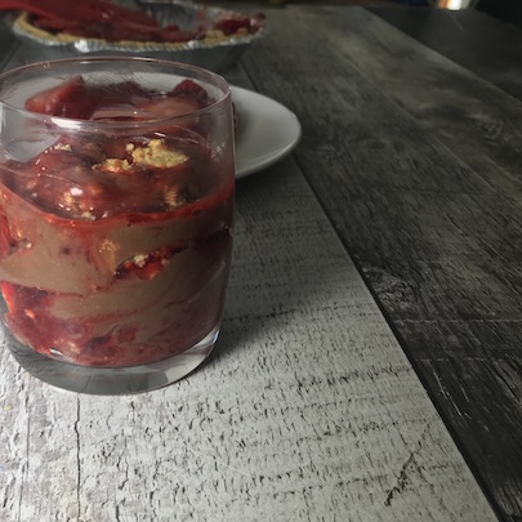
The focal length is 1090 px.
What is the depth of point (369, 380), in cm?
37.9
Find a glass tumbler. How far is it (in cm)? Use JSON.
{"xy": [108, 219], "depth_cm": 33.9}
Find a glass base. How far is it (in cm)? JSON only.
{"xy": [112, 374], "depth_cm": 36.4}
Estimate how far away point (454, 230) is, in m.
0.491
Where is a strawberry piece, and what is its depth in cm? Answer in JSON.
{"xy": [65, 101], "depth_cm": 39.0}
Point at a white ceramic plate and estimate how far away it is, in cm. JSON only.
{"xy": [249, 141], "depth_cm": 54.7}
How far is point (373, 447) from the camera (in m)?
0.351
